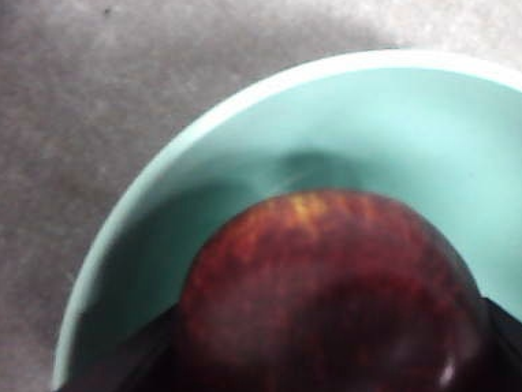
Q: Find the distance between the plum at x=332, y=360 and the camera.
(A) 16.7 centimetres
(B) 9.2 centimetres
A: (B) 9.2 centimetres
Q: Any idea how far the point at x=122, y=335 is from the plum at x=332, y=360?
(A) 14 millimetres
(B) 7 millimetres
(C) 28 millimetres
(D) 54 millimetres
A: (D) 54 millimetres
